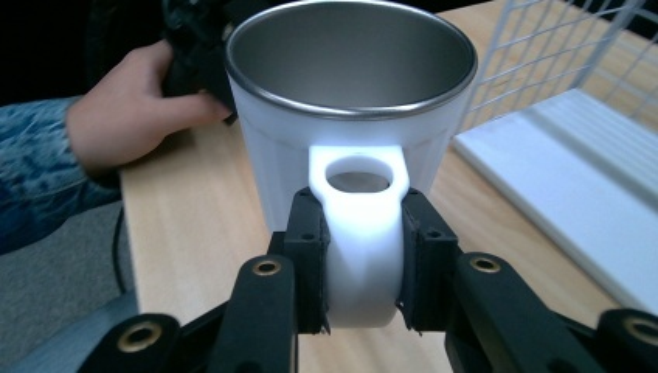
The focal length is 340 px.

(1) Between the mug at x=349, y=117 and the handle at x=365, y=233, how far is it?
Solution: ~3.0cm
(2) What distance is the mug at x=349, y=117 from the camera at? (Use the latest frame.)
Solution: Estimated at 8.6cm.
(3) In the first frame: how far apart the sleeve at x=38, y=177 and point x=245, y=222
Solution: Roughly 13.8cm in a straight line.
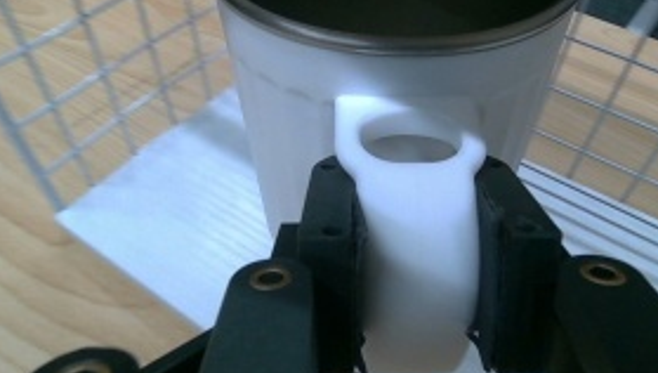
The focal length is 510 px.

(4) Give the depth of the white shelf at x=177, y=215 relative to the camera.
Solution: Somewhere near 22.9cm.
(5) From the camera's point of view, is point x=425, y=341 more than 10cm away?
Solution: no
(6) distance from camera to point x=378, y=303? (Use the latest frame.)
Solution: 7.9cm or so.
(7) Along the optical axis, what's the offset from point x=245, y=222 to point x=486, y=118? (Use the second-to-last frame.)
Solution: 7.6cm more distance.
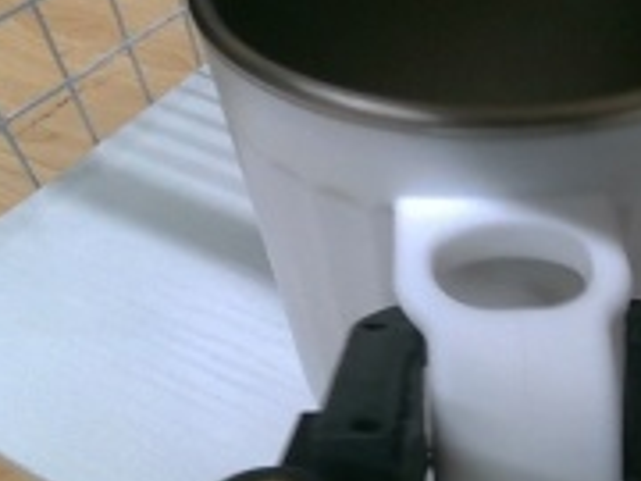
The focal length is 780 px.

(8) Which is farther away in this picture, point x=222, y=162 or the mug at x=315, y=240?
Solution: Point x=222, y=162 is further away.
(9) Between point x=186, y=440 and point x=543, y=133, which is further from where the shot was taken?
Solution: Point x=186, y=440 is the farther one.
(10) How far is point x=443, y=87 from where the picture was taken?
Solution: Looks like 17.1cm.
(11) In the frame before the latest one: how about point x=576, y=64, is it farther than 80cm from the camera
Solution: no
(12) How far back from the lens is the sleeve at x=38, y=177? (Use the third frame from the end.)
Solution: Approximately 22.1cm.
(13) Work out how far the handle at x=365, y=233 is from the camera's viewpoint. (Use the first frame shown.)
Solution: 7.6cm or so.
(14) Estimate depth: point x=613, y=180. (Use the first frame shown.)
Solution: Depth: 24.5cm.
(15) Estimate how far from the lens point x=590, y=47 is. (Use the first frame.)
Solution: The depth is 39.0cm.
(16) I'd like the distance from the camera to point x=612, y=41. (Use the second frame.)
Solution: 34.5cm, roughly.
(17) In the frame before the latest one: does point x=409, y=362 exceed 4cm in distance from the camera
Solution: yes
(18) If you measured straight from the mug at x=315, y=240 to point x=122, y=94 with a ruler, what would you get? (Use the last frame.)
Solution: Somewhere around 23.8cm.
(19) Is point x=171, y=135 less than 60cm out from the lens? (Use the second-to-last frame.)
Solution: yes
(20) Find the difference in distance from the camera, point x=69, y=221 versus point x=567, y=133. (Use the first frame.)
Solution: It's 75.0cm farther away.
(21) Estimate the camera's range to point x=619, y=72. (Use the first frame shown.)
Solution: 36.1cm or so.
